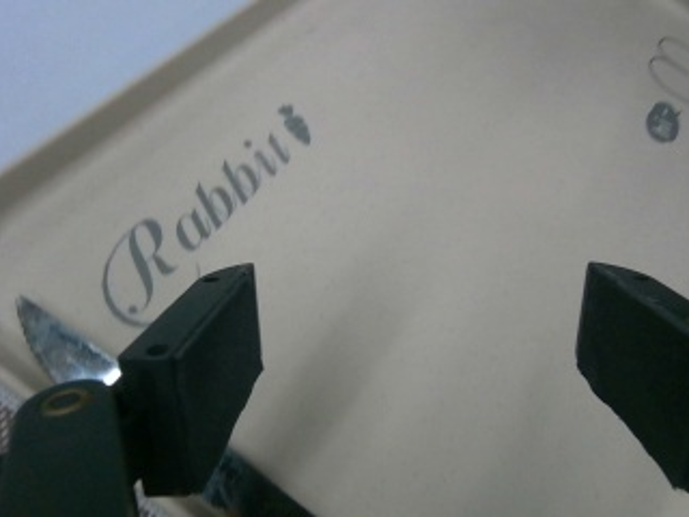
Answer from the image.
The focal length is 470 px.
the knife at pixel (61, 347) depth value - 5.7 inches
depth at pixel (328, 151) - 7.5 inches
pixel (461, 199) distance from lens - 7.6 inches
